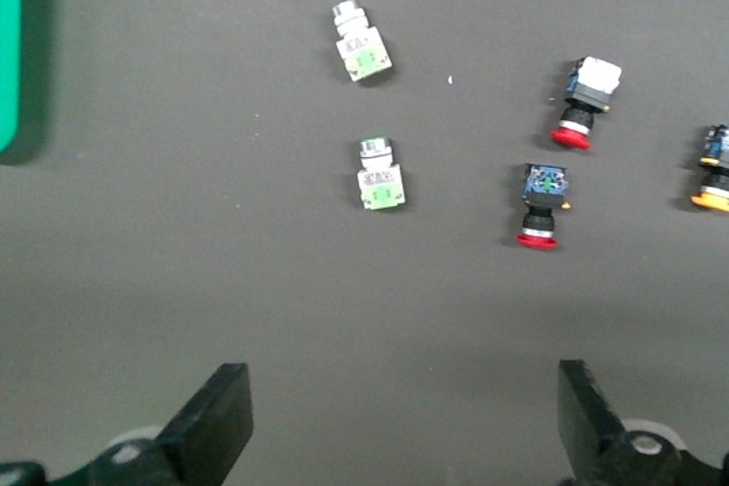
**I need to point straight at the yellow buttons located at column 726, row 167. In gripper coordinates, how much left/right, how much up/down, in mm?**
It's 272 mm right and 61 mm up in the gripper's frame.

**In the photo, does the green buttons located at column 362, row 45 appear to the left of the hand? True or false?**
True.

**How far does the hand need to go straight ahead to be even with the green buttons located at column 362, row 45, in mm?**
298 mm ahead.

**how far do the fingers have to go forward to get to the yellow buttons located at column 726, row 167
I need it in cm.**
32.3 cm or so.

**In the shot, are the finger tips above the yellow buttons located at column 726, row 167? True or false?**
False.

